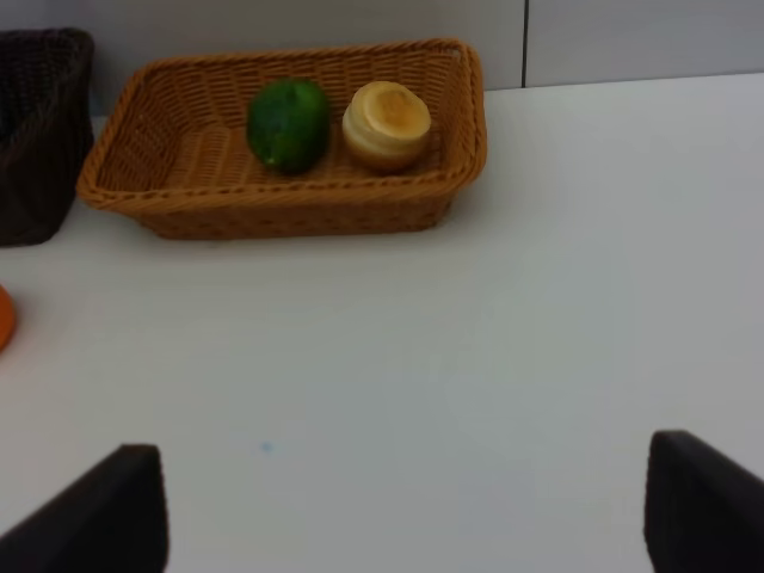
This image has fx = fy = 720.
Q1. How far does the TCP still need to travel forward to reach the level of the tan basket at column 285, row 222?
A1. Roughly 16.3 inches

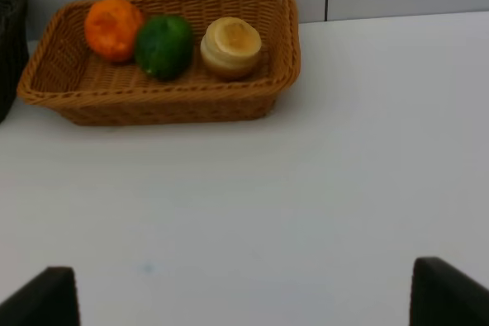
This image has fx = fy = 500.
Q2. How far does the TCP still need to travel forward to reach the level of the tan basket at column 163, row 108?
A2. Roughly 15.9 inches

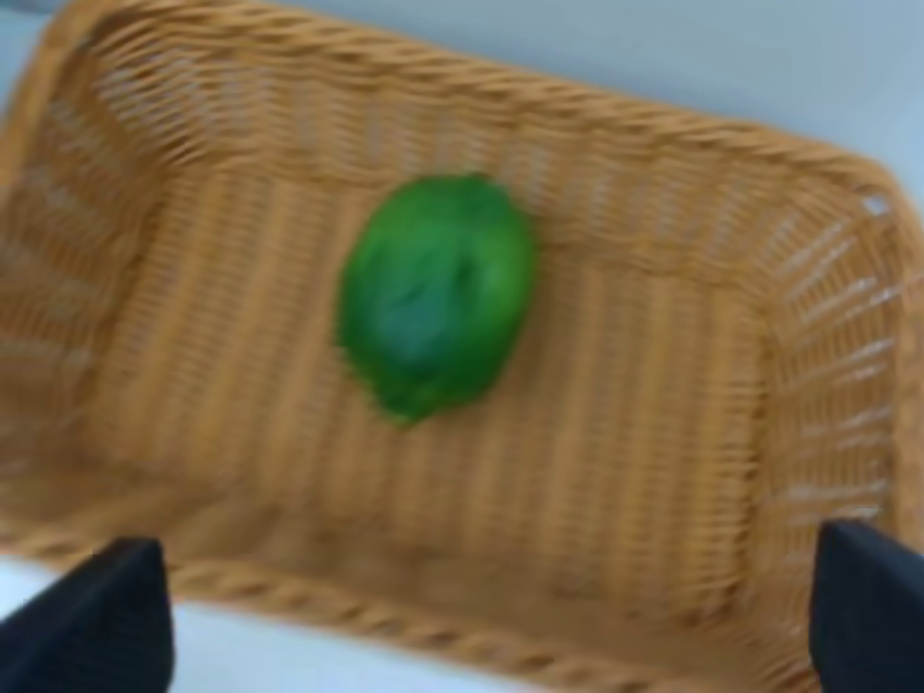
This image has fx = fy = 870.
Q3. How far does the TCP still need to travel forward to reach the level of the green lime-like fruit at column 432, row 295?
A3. Roughly 5.9 inches

